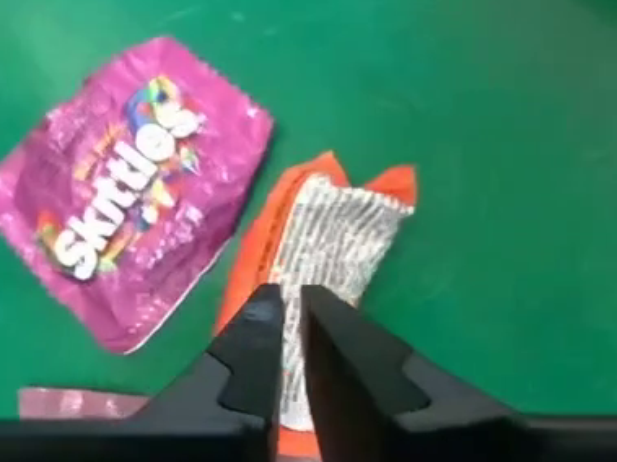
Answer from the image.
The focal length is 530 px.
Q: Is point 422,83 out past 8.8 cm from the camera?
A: yes
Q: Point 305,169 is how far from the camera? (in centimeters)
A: 14.9 cm
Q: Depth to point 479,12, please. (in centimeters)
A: 14.9 cm
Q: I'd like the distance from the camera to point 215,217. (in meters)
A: 0.146 m
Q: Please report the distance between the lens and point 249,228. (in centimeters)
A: 14.6 cm
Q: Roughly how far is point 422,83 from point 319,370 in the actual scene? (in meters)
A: 0.091 m
